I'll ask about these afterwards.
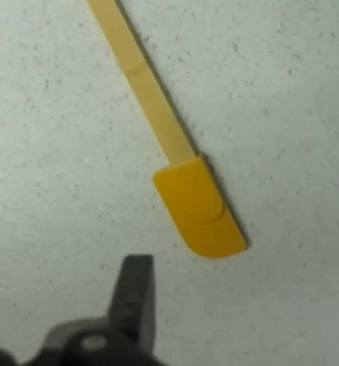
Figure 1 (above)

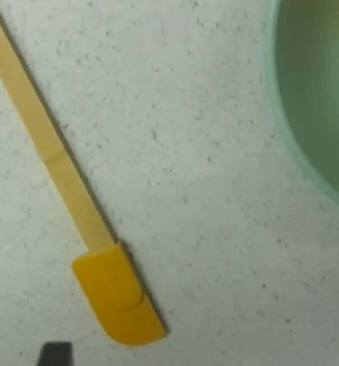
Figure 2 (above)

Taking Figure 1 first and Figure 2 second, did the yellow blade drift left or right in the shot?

Left

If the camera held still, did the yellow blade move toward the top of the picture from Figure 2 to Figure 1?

Yes

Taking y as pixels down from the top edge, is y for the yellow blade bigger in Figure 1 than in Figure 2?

No

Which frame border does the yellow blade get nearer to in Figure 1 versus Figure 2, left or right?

Right

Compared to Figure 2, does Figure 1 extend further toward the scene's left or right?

Left

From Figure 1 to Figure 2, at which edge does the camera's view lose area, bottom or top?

Bottom

